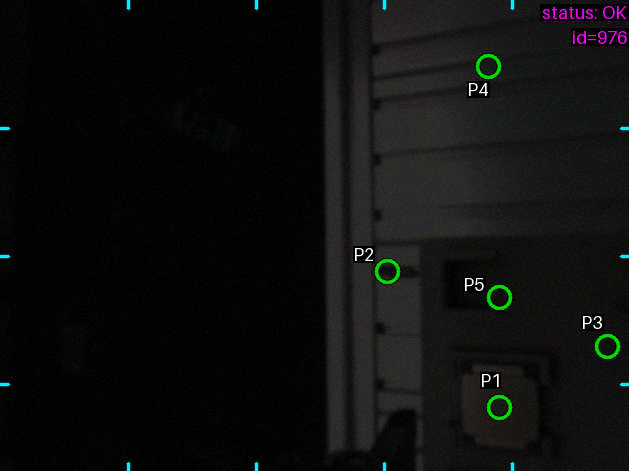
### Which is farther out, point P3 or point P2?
Point P2

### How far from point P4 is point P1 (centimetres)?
20.9 cm

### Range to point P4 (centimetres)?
31.3 cm

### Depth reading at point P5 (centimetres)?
30.0 cm

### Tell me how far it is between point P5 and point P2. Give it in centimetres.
7.2 cm

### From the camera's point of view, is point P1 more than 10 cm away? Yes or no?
Yes

